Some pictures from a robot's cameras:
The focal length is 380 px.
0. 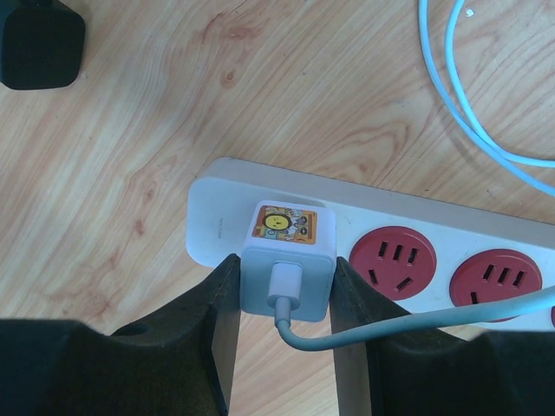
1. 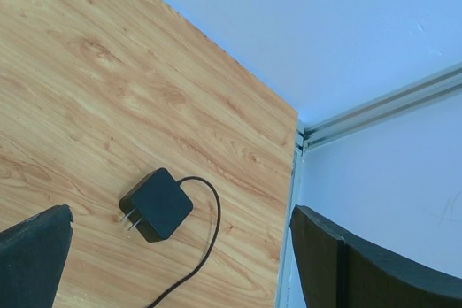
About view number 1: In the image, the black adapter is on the left.
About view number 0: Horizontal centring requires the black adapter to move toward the right.
